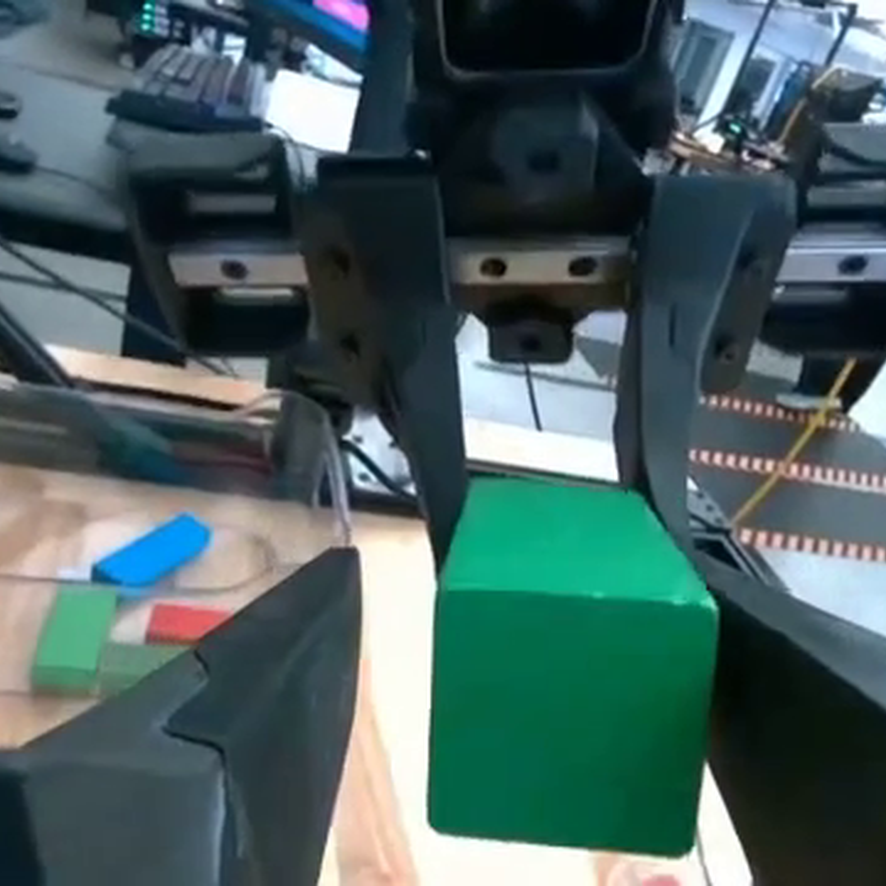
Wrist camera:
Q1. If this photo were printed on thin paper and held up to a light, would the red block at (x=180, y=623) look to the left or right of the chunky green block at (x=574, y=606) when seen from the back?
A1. Right

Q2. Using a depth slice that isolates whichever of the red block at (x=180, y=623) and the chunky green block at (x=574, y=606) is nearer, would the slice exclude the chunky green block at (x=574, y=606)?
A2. No

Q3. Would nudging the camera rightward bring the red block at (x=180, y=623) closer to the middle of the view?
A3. No

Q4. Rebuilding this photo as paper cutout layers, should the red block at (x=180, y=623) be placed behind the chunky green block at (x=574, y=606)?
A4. Yes

